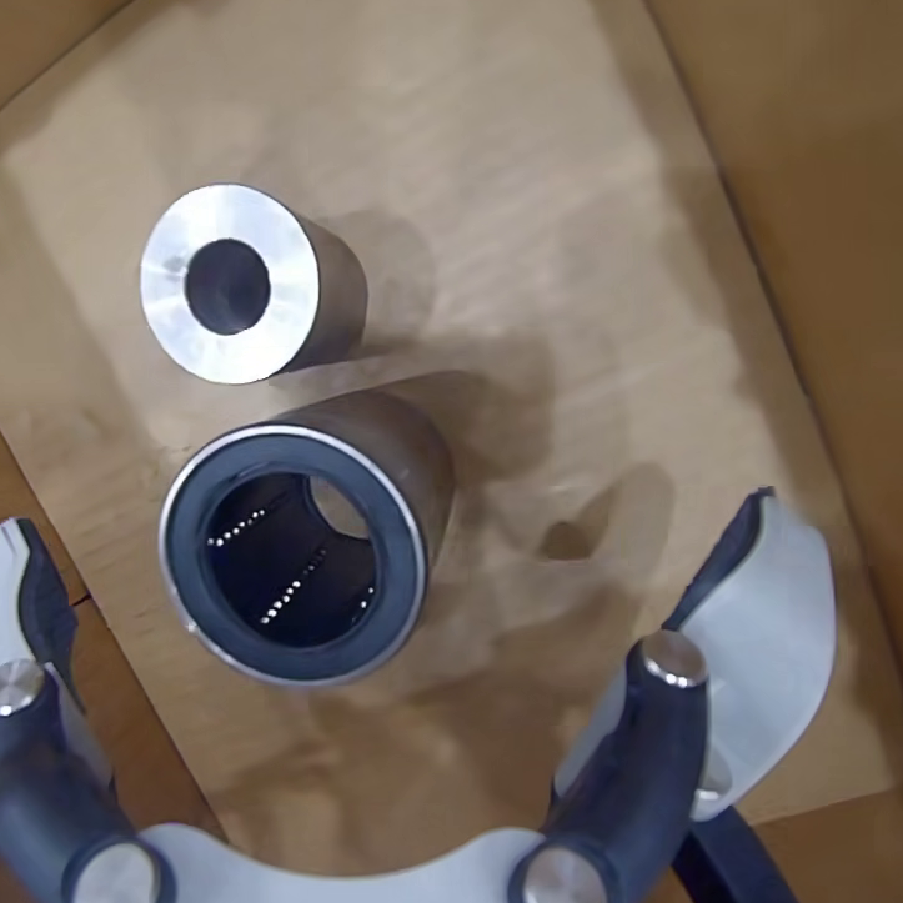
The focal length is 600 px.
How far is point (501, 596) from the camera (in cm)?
17.1
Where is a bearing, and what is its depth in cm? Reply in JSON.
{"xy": [292, 561], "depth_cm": 14.3}
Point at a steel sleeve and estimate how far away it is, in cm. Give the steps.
Location: (252, 285)
Opposite edges: (200, 376), (297, 214)
Size in the image = sqrt((297 - 200)**2 + (376 - 214)**2) = 189 px
True size ~ 3.7 cm
Depth = focal length * true size / size in the image = 600 * 3.7 / 189 = 11.7 cm
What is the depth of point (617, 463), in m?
0.155
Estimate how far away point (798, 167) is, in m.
0.106
